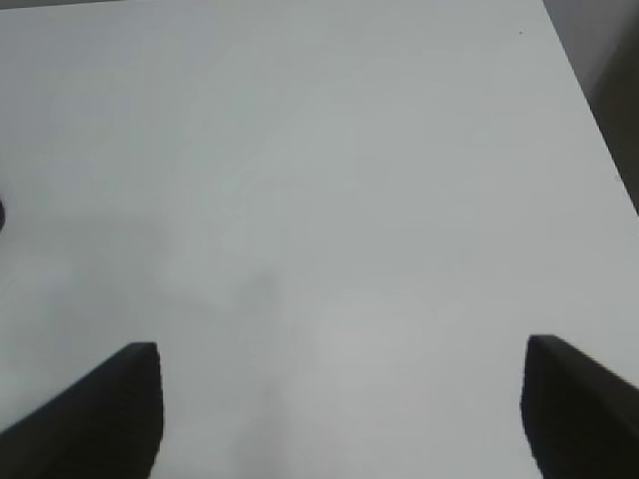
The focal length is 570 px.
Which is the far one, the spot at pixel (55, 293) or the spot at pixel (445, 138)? the spot at pixel (445, 138)
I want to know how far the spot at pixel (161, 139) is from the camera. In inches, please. 19.1 inches
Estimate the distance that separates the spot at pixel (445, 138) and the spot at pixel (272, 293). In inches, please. 8.2 inches
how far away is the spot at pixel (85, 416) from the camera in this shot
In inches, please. 3.5 inches
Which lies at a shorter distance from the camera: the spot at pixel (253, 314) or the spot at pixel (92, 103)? the spot at pixel (253, 314)
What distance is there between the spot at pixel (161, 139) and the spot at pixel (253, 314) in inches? 7.4 inches
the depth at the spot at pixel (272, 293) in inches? 15.7 inches
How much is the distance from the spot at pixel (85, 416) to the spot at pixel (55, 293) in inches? 13.4 inches
